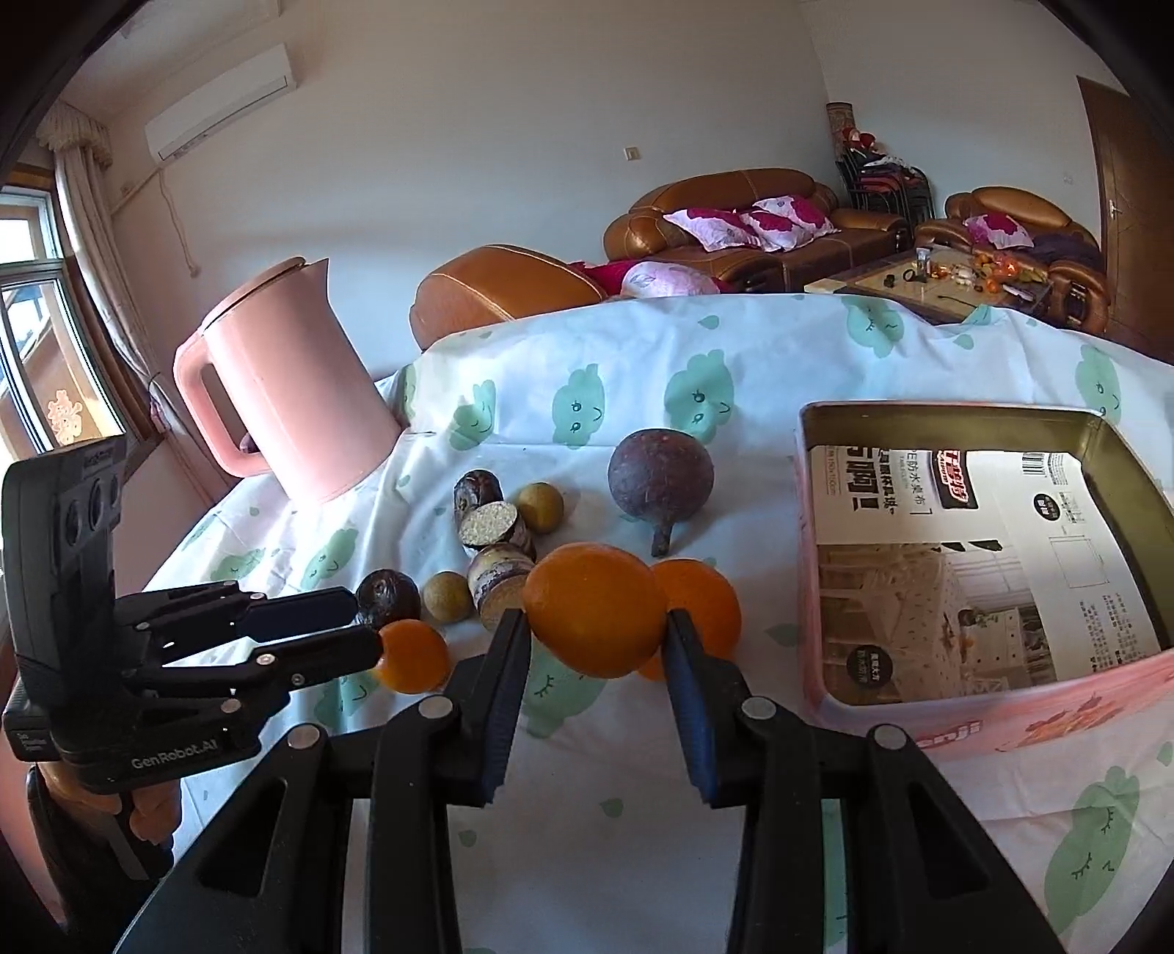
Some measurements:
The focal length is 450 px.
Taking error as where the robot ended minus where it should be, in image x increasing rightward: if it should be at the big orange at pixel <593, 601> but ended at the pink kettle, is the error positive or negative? negative
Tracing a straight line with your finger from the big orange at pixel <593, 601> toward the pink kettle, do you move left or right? left
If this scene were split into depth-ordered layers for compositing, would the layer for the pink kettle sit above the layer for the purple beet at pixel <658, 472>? no
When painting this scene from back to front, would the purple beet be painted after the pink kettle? yes
